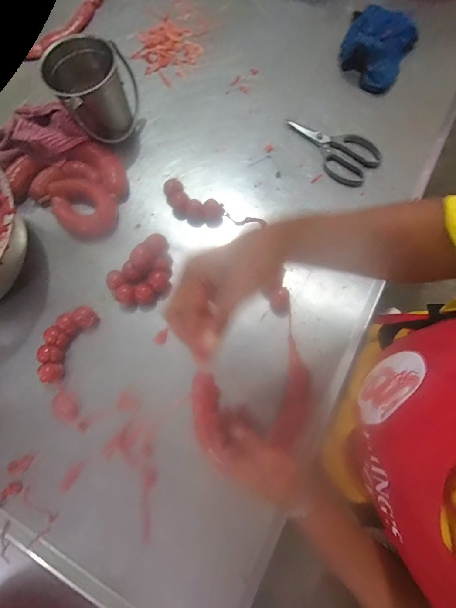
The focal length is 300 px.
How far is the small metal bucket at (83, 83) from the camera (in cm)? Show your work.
Edge pixels: (53, 43), (129, 136)
True size ≈ 23.0 cm
Apparent size = sqrt((129 - 53)^2 + (136 - 43)^2) = 120 px
Distance = focal length * true size / apparent size = 300 * 23.0 / 120 = 57.5 cm
